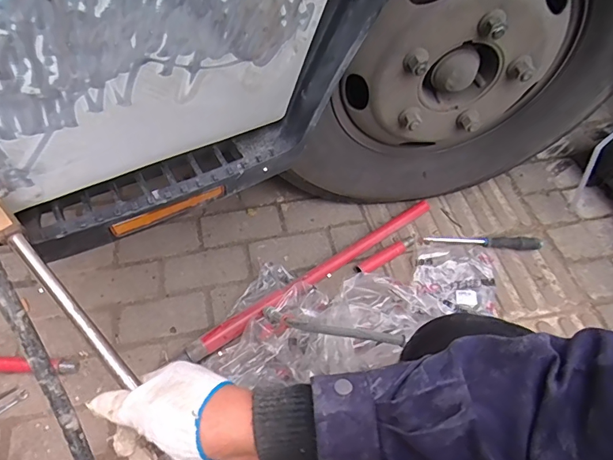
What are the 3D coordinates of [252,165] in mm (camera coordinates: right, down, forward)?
(-71, -83, 568)

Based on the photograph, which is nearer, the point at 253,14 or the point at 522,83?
the point at 253,14

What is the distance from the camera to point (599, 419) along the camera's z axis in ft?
0.962

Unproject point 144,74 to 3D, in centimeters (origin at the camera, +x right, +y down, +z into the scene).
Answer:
(-15.4, -14.7, 40.9)

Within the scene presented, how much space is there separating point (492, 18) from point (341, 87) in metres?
0.252

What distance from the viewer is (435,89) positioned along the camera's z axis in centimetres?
82.6

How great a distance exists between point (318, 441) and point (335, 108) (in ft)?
2.076

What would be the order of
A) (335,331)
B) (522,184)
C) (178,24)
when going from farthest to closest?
(522,184) → (335,331) → (178,24)

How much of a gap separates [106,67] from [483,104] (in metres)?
0.688

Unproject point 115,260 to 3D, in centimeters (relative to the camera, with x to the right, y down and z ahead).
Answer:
(-44.3, 7.0, 99.6)

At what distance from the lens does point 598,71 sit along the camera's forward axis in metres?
0.839

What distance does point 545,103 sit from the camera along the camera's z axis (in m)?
0.886

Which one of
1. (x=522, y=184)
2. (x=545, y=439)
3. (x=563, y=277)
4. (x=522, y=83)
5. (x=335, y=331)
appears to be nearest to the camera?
(x=545, y=439)

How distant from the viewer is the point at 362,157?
2.984 feet

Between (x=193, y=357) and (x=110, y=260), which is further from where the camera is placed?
(x=110, y=260)

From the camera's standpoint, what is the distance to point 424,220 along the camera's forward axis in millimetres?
1067

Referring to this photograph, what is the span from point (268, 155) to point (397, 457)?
1.235 ft

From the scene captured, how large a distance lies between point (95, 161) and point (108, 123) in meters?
0.057

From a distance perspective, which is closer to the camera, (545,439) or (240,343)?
(545,439)

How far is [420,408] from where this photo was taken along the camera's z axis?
33.2 centimetres

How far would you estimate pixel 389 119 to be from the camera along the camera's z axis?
0.826 metres

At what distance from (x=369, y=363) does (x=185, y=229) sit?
53.1cm

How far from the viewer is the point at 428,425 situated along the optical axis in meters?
0.330
